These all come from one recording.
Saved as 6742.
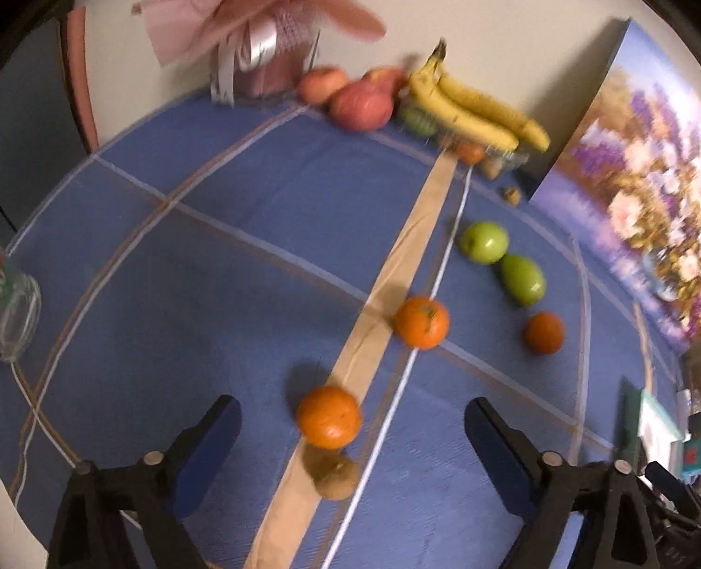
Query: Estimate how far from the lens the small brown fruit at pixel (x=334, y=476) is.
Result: About 12.4cm from the camera.
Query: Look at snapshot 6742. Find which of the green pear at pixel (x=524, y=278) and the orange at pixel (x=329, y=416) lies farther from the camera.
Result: The green pear is the more distant one.
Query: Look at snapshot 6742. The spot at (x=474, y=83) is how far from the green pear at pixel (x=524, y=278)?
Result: Straight line: 33.4cm.
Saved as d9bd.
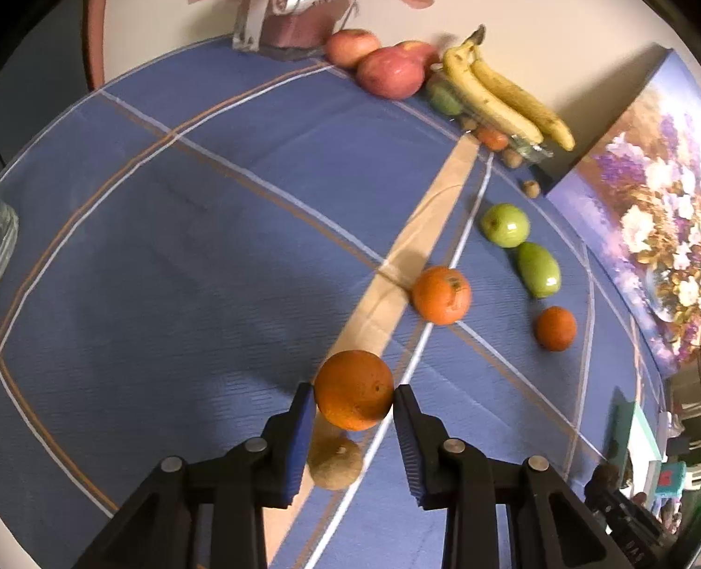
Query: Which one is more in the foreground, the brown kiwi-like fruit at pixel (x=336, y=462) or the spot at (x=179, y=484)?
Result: The spot at (x=179, y=484), by the look of it.
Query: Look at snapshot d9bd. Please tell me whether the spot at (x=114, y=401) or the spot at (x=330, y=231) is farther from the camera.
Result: the spot at (x=330, y=231)
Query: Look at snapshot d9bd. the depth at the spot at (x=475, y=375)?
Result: The depth is 17.1cm.
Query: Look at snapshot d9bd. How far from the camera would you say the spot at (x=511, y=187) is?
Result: 29.5cm.
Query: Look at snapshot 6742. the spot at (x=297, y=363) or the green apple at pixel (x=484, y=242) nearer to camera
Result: The spot at (x=297, y=363) is the nearer one.
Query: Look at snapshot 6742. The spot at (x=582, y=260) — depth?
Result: Somewhere near 31.8cm.
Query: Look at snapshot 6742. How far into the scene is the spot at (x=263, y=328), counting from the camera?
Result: The camera is 17.8cm from the spot at (x=263, y=328).
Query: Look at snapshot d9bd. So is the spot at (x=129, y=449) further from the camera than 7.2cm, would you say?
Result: Yes.
